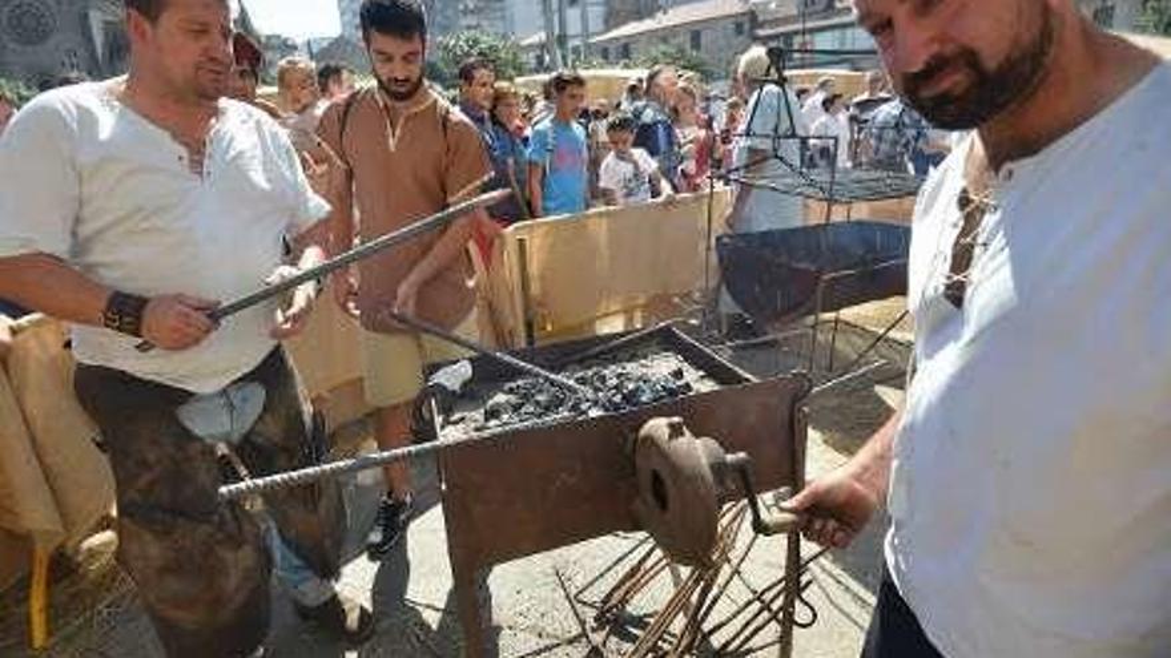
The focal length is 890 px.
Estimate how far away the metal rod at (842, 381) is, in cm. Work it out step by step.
Edges: (805, 396), (888, 362)
True size ≈ 25.9 cm
Apparent size = √((888 − 805)² + (396 − 362)²) = 90 px
Depth = focal length × true size ÷ apparent size = 890 × 25.9 ÷ 90 = 256.1 cm
